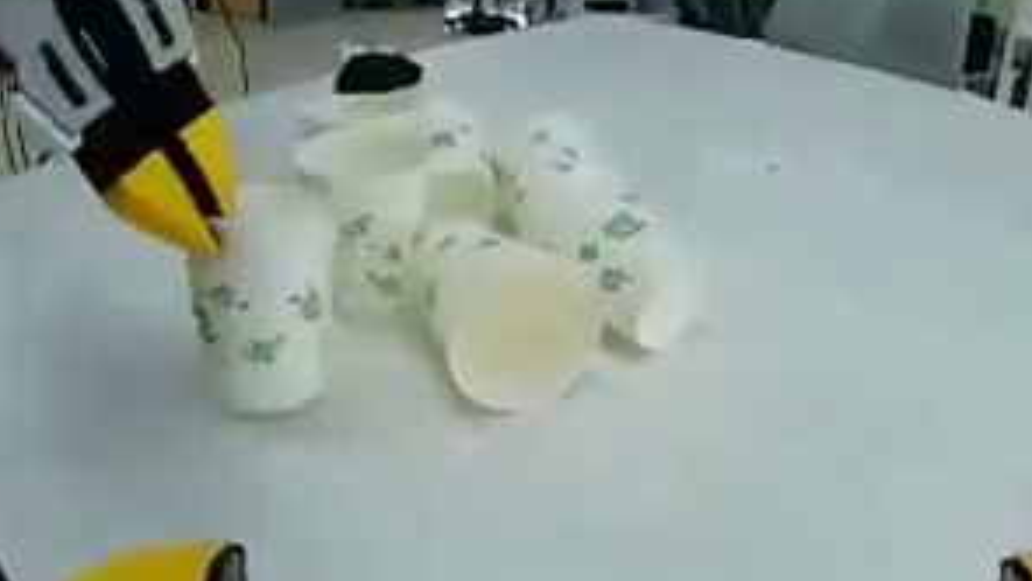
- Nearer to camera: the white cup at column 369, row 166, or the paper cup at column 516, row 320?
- Looks like the paper cup.
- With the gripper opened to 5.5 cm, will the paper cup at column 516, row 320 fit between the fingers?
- Nope.
